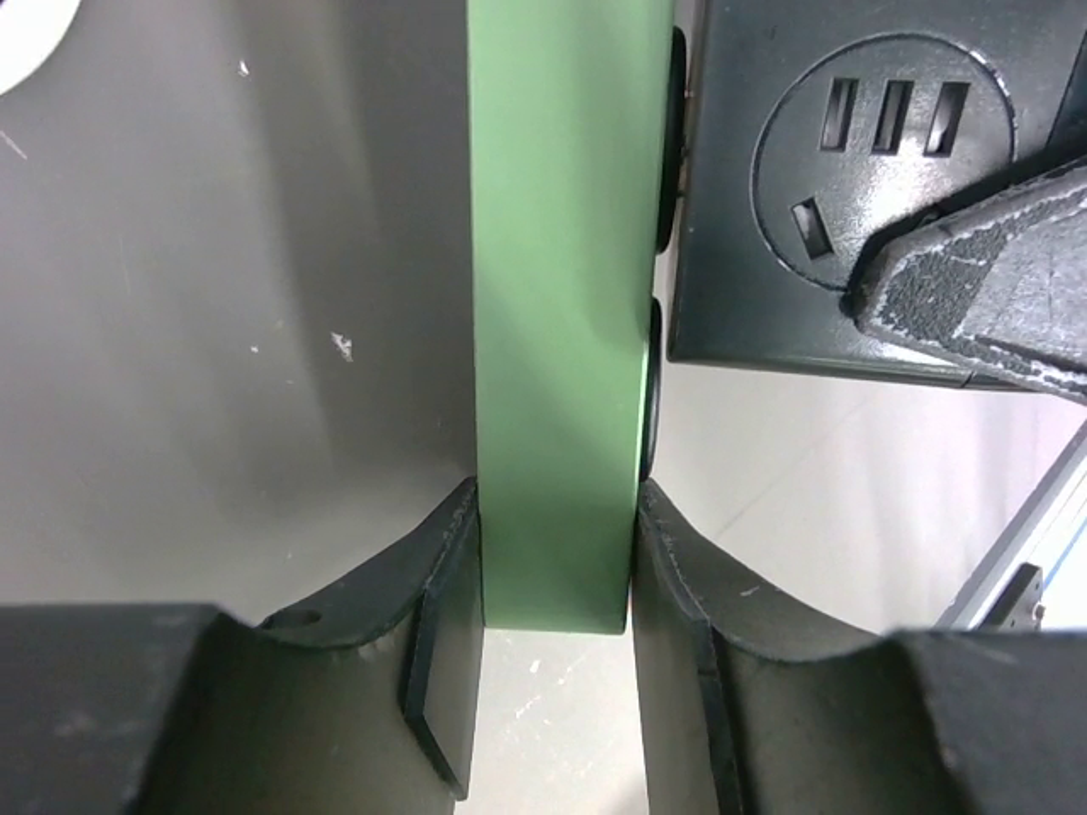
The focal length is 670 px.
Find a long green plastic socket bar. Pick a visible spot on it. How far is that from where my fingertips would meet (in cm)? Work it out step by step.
Where the fingertips would meet: at (556, 494), depth: about 14.9 cm
Long green plastic socket bar: at (568, 75), depth: about 9.7 cm
Ahead = object depth - fingertip depth = 9.7 - 14.9 = -5.2 cm
Right of the fingertips: about 0.1 cm
Down from the fingertips: about -6.8 cm
Total distance = sqrt(ahead^2 + right^2 + down^2) = sqrt((-5.2)^2 + 0.1^2 + (-6.8)^2) = 8.6 cm
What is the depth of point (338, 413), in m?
0.137
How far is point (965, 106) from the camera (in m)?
0.081
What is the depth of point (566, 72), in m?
0.097
